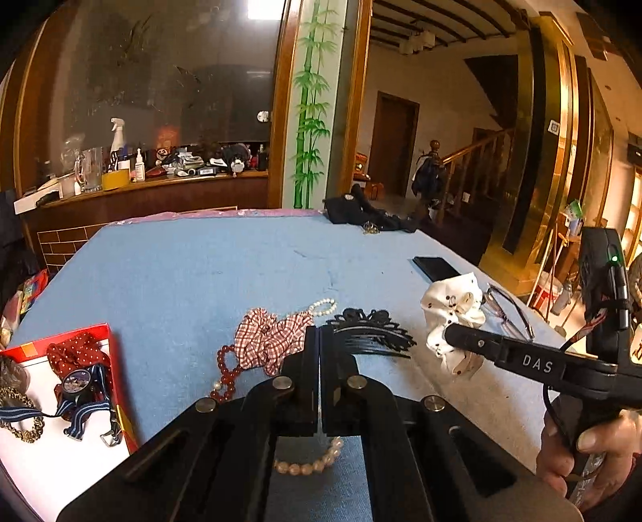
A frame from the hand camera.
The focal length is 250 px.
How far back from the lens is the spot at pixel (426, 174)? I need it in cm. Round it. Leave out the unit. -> 253
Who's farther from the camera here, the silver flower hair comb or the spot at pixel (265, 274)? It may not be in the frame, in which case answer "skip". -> skip
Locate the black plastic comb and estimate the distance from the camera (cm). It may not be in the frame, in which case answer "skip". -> (371, 331), 25 centimetres
